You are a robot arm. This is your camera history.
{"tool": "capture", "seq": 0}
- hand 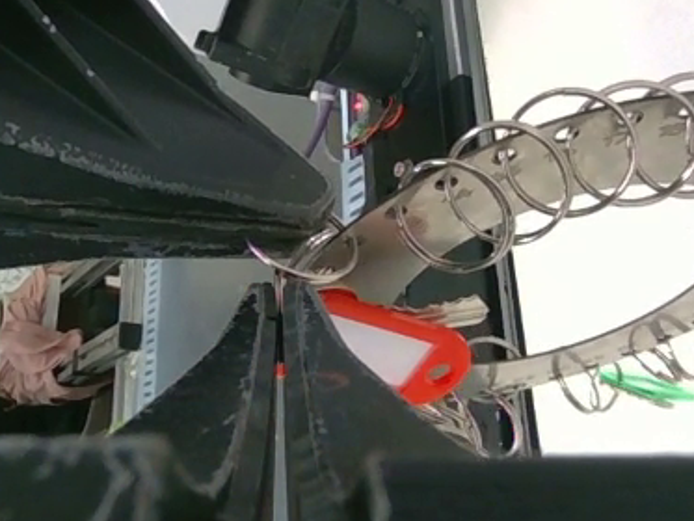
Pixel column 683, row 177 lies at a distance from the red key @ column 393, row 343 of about 6.8 centimetres.
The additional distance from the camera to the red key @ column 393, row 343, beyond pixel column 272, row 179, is 2.5 centimetres.
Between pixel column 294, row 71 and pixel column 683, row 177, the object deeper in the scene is pixel column 294, row 71.
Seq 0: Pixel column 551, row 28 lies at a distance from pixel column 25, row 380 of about 84.8 centimetres.
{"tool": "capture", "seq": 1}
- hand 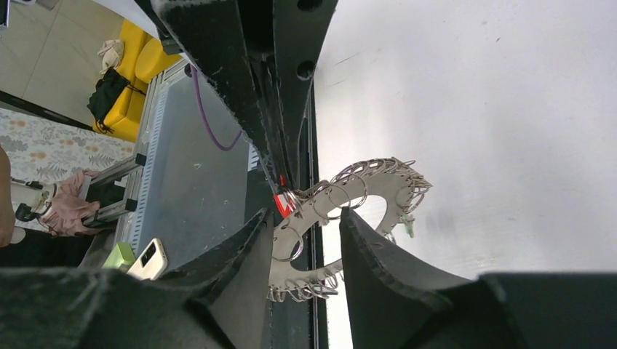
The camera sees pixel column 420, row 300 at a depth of 4.3 centimetres.
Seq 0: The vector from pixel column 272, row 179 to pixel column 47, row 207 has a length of 4.3 centimetres.
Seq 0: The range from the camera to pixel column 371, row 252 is 16.4 centimetres.
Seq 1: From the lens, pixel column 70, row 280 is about 3.3 centimetres away.
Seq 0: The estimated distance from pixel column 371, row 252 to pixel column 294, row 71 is 32.5 centimetres.
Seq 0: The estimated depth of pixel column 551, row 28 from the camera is 43.8 centimetres.
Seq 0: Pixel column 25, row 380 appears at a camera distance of 103.3 centimetres.
